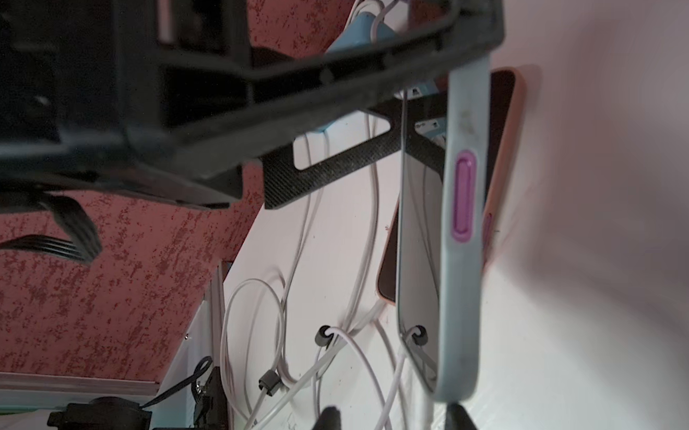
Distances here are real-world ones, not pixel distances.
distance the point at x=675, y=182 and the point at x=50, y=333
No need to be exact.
815 mm
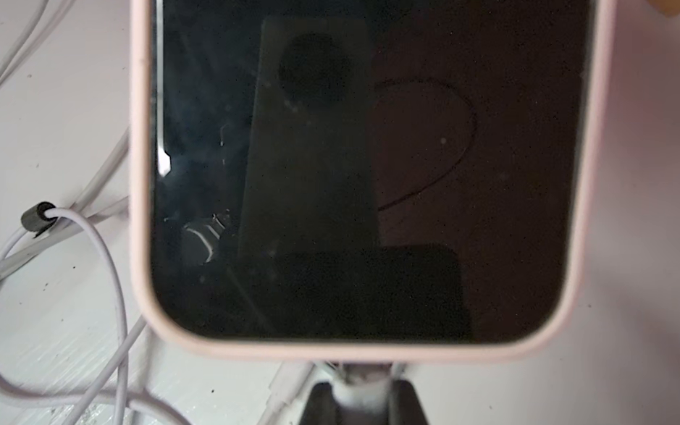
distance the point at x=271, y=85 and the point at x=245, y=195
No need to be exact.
17 mm
